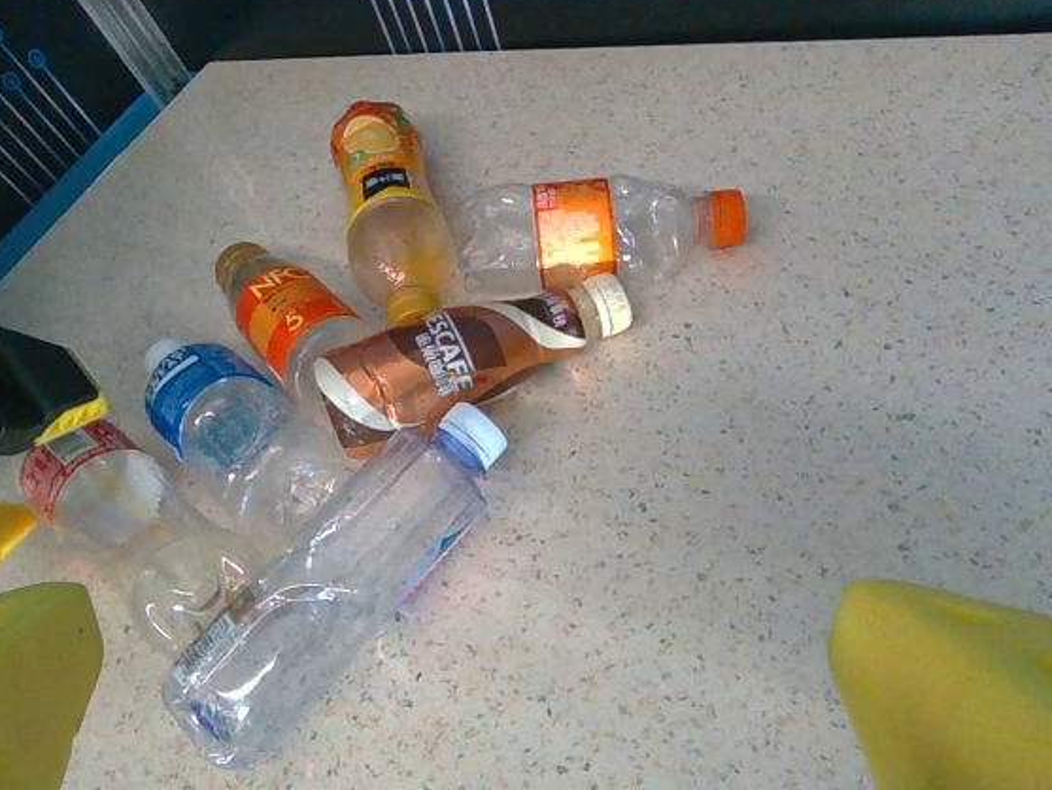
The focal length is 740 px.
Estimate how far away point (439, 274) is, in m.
0.416
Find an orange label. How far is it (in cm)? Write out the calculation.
Pixel: (575, 214)
Edges: (571, 183), (579, 279)
Size in the image = √((579 - 571)² + (279 - 183)²) = 96 px
Real size ≈ 5.2 cm
Depth = focal length · real size / size in the image = 740 · 5.2 / 96 = 40.1 cm
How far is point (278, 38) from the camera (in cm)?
73.5
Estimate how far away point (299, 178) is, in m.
0.600
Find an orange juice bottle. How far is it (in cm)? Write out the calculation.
Pixel: (399, 240)
Edges: (350, 218), (437, 204)
Size in the image = √((437 - 350)² + (218 - 204)²) = 88 px
Real size ≈ 5.3 cm
Depth = focal length · real size / size in the image = 740 · 5.3 / 88 = 44.6 cm
